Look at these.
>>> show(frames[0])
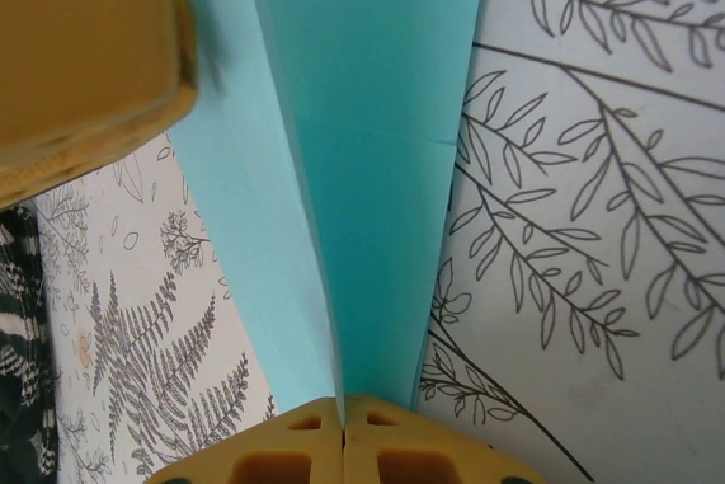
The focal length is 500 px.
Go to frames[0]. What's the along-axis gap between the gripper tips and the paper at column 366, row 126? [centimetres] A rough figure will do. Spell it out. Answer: one centimetre
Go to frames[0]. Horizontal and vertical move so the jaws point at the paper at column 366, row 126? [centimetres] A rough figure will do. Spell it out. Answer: zero centimetres right; five centimetres up
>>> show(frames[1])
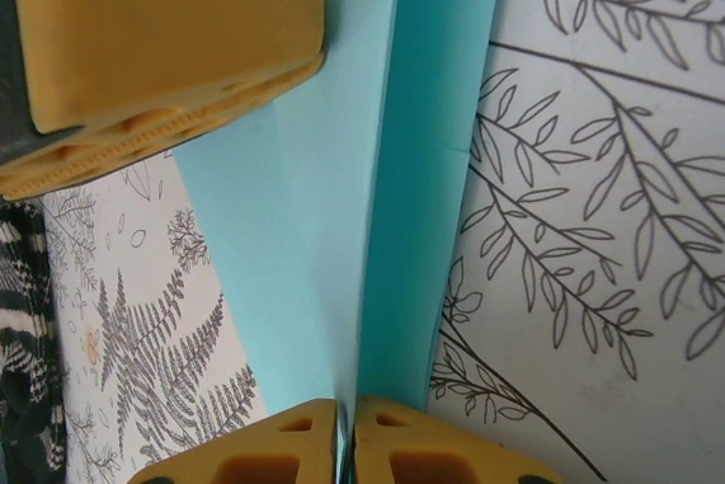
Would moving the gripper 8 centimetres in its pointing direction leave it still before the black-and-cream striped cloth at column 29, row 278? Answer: yes
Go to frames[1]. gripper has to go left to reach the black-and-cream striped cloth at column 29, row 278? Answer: yes
